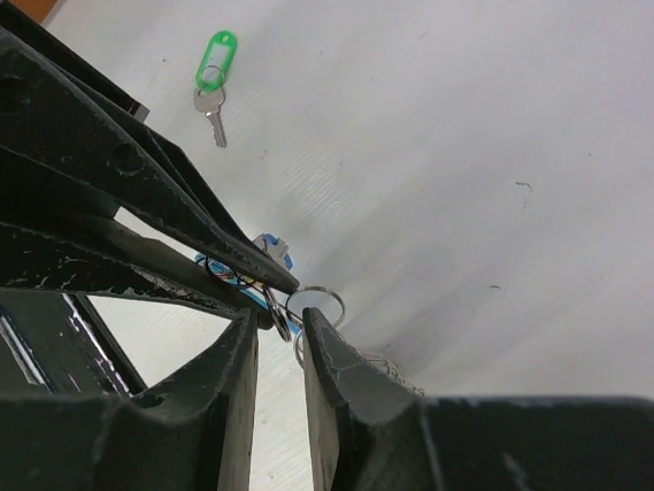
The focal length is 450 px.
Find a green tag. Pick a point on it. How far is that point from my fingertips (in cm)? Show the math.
Where the fingertips would meet: pixel (280, 315), depth ~ 14.9 cm
Green tag: pixel (223, 44), depth ~ 34.1 cm
Ahead = object depth - fingertip depth = 34.1 - 14.9 = 19.2 cm
Right of the fingertips ~ -4.6 cm
Down from the fingertips ~ -18.5 cm
Distance = sqrt(ahead**2 + right**2 + down**2) = sqrt(19.2**2 + (-4.6)**2 + (-18.5)**2) = 27.1 cm
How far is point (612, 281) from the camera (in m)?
0.272
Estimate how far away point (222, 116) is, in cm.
34.1
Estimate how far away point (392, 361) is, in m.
0.305
